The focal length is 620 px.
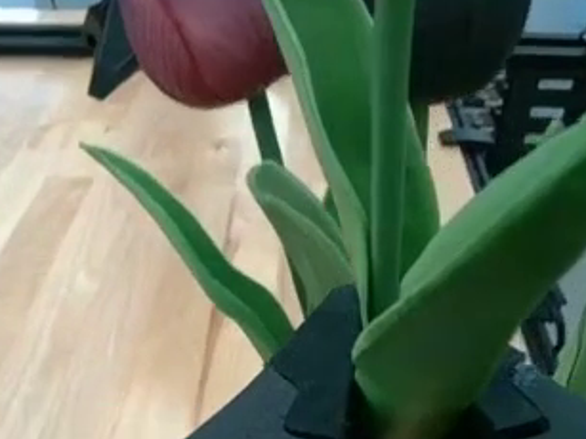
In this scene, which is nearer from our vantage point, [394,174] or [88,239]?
[394,174]

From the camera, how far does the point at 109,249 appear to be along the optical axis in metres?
0.543

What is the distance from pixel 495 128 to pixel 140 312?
615mm

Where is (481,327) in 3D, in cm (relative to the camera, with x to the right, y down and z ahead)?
(2.1, 1.2, 6.8)

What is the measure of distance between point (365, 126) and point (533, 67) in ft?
2.749

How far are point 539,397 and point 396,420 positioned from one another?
1.9cm

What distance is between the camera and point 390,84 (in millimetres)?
81

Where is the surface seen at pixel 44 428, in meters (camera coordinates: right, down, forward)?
(-0.160, 0.135, 0.406)

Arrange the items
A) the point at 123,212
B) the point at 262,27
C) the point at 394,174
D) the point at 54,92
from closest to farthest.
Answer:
the point at 394,174 < the point at 262,27 < the point at 123,212 < the point at 54,92

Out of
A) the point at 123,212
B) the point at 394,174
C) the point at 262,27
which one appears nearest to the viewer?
the point at 394,174

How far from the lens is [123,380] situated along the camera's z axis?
43.5cm

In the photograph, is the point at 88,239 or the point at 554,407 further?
the point at 88,239

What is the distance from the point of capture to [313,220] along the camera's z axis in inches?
4.89

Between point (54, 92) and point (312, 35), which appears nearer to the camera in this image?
point (312, 35)

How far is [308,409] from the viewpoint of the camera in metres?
0.064

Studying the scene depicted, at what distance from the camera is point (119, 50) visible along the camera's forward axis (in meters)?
0.406

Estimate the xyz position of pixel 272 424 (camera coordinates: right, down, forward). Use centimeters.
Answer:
(-0.2, 2.0, 6.1)

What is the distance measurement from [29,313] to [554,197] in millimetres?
487

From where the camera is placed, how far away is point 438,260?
0.068 metres

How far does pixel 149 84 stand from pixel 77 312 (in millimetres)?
389

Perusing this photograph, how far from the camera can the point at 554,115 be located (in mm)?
871

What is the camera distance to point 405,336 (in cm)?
7.1

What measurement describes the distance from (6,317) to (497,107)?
697 millimetres
